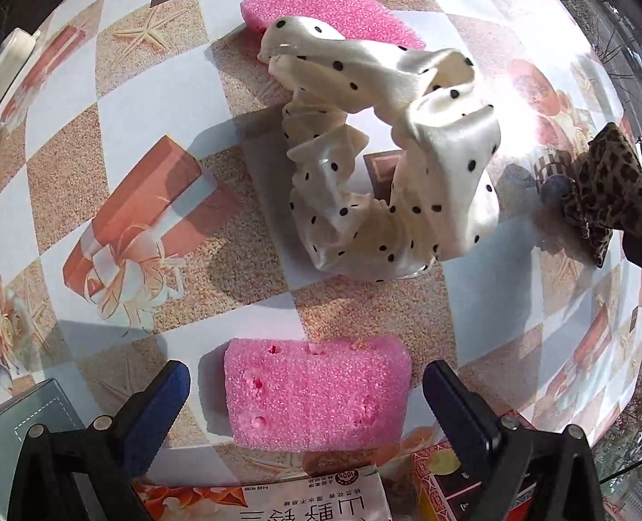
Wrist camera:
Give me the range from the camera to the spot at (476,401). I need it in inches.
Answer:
Around 2.9 in.
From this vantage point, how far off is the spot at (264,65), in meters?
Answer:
Around 0.098 m.
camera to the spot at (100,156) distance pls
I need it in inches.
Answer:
Around 3.7 in.
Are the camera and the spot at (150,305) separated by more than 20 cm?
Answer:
No.
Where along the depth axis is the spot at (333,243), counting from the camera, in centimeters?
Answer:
Around 9.0 cm.
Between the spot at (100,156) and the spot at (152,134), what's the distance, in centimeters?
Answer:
Around 3.1 cm.
